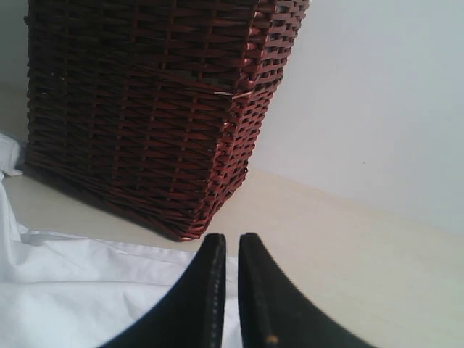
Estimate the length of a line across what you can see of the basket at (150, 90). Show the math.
Real size ≈ 31.2 cm
Opposite edges: (29, 119), (262, 119)
Size in pixels = 262 - 29 = 233 px
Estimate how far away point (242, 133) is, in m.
0.46
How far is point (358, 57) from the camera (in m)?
0.60
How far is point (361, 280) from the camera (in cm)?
47.1
